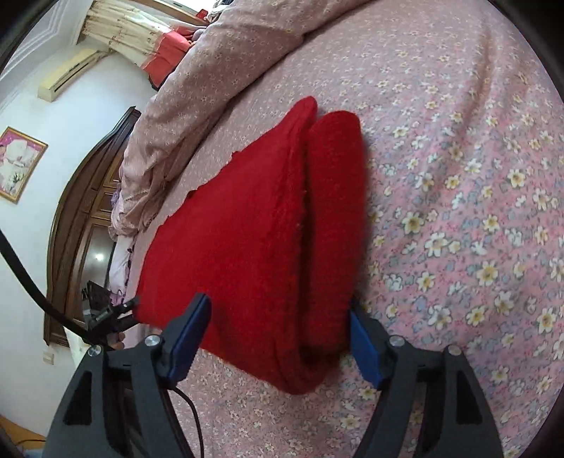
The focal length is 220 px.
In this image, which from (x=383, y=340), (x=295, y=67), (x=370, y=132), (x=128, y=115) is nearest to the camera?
(x=383, y=340)

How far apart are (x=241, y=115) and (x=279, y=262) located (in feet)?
1.116

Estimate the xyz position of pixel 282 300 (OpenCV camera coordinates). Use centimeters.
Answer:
(0.4, 2.6, 9.1)

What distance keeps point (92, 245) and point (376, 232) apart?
63.32 inches

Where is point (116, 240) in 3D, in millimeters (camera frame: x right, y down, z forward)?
(-1004, -6, 1130)

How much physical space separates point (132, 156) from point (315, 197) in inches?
26.81

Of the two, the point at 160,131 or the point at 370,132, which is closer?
the point at 370,132

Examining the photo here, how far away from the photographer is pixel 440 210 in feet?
0.269

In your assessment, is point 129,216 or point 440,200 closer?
point 440,200

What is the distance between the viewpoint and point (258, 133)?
26.3 centimetres

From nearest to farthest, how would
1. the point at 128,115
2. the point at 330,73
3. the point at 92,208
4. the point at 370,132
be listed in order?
the point at 370,132 < the point at 330,73 < the point at 92,208 < the point at 128,115

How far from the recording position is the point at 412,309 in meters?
0.081

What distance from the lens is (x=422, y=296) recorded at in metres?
0.079

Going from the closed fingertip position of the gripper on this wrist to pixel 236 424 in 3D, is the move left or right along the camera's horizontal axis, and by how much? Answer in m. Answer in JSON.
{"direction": "left", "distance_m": 0.033}

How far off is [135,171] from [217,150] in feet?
1.137

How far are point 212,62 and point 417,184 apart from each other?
0.402 metres

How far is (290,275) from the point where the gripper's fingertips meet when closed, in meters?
0.041

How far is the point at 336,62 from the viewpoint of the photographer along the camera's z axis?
0.598 feet

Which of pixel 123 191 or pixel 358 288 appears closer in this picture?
pixel 358 288

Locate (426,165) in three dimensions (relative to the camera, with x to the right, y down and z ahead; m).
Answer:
(0.085, -0.042, 0.092)

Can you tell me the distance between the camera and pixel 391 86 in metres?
0.121

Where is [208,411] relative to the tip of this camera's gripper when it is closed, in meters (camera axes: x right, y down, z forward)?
(-0.068, 0.141, 0.036)

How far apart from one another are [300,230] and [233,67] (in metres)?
0.385

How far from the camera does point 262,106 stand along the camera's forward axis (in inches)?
11.10

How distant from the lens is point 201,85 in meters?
0.325

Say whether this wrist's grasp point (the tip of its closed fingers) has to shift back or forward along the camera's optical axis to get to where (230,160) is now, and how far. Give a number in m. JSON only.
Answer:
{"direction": "forward", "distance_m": 0.158}

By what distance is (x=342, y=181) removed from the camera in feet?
0.347
